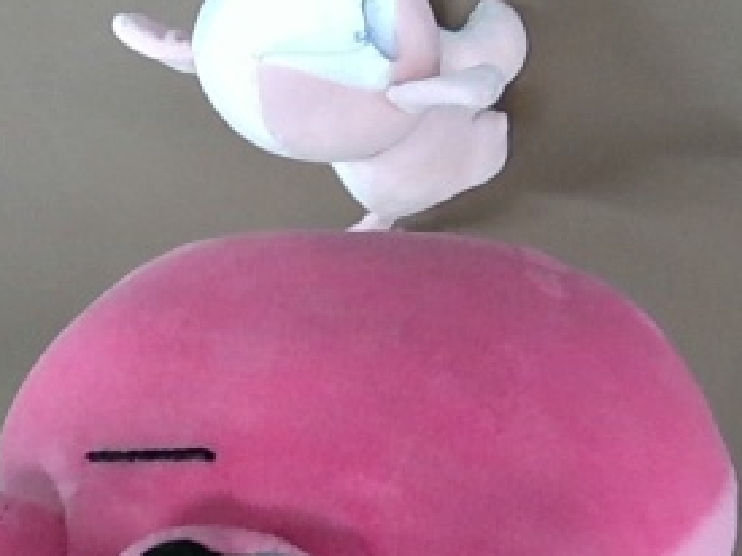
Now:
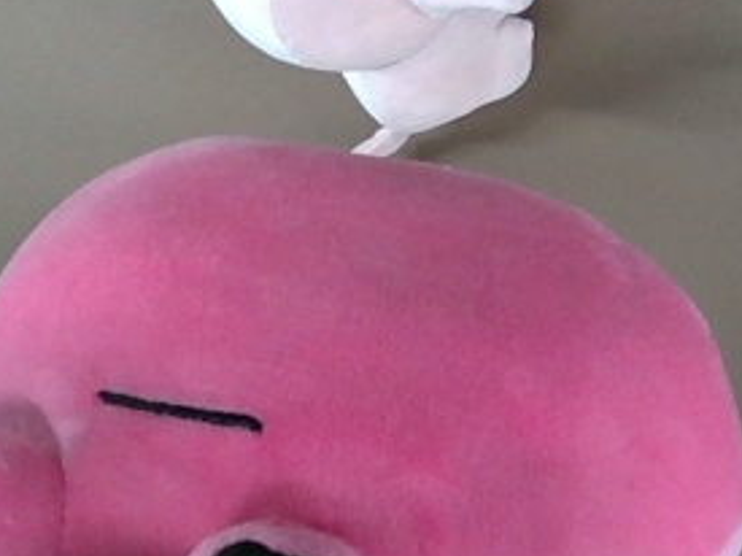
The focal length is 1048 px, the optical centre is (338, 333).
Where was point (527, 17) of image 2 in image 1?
[501, 110]
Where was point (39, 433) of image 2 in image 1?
[46, 494]
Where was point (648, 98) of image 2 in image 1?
[618, 183]
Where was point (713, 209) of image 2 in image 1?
[683, 286]
